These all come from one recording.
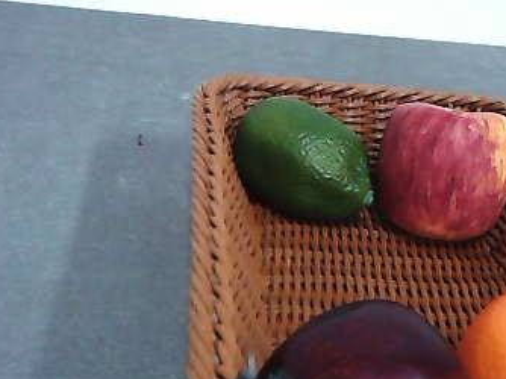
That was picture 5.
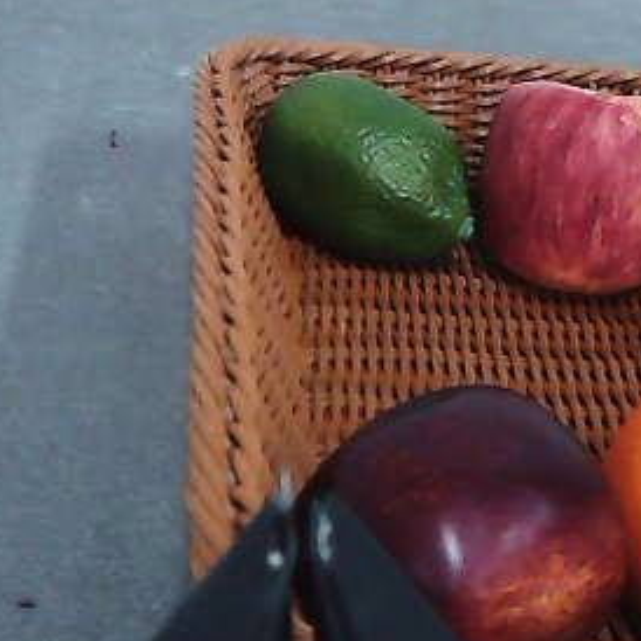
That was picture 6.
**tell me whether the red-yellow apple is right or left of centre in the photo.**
Right.

